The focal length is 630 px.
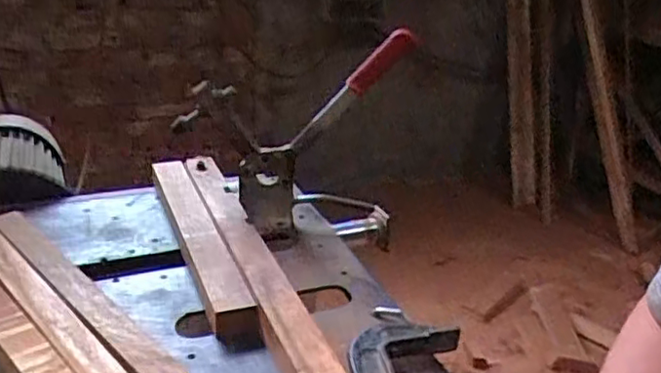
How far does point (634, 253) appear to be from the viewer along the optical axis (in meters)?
2.035

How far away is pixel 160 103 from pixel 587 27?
1.445m

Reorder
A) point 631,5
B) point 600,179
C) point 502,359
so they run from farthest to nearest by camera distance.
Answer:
1. point 600,179
2. point 631,5
3. point 502,359

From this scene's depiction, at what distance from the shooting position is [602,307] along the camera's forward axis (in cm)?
185.8

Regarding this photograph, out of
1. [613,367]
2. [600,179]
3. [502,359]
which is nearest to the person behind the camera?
[613,367]

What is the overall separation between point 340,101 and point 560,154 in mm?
1748

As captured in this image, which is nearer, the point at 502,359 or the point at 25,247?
the point at 25,247

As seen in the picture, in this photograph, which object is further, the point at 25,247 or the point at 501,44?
the point at 501,44

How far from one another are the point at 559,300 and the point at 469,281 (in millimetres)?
276

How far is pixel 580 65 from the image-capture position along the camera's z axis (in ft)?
7.273

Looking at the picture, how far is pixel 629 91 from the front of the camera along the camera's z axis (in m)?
2.154

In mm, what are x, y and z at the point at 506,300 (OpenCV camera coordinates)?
(535, 346, 1906)

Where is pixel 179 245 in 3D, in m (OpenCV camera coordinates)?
(-0.180, 0.071, 0.750)

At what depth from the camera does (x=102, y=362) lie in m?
0.515

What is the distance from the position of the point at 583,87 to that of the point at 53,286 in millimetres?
2054

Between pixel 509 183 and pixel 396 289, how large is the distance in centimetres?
76.5

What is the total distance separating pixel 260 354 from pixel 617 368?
33.5cm

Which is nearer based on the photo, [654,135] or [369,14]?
[369,14]

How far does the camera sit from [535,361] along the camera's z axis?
65.68 inches

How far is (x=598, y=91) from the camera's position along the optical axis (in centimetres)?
221.1

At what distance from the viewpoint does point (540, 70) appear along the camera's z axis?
7.151ft

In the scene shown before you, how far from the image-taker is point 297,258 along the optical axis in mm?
730

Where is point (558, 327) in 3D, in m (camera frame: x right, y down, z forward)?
(0.638, 0.395, 1.756)
